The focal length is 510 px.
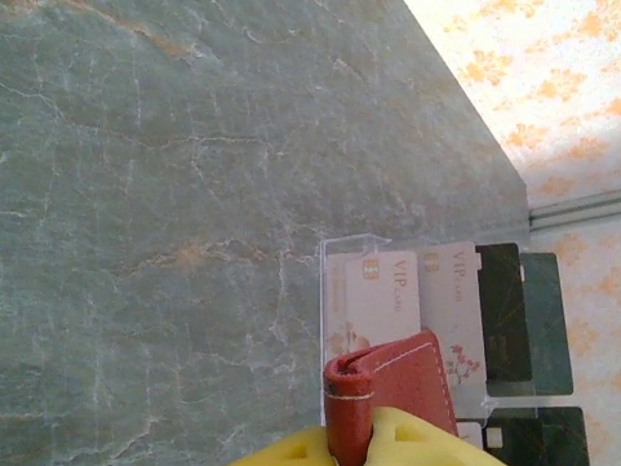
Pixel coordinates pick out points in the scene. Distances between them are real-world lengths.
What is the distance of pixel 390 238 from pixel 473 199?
0.207m

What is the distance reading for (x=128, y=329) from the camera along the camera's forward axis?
0.203 metres

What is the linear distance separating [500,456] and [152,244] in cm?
22.6

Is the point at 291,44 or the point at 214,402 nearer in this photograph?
the point at 214,402

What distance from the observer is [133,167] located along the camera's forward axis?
22.0 centimetres

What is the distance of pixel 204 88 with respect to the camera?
0.859 ft

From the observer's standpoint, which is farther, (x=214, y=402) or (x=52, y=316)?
(x=214, y=402)

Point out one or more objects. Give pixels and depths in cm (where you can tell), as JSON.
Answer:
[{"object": "credit cards", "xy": [375, 298], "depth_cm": 29.6}, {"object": "clear tray", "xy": [325, 260]}]

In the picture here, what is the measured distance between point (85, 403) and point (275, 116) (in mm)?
186

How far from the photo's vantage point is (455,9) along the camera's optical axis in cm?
50.7

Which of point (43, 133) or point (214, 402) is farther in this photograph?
point (214, 402)

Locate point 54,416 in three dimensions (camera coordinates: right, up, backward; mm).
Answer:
(-87, -62, -175)

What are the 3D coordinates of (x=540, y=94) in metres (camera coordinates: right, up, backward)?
(0.275, 0.165, -0.594)

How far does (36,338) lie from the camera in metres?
0.176

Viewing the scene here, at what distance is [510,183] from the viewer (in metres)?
0.687

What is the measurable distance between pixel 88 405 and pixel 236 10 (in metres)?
0.220

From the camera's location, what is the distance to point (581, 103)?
59.8 cm

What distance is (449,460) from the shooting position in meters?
0.070
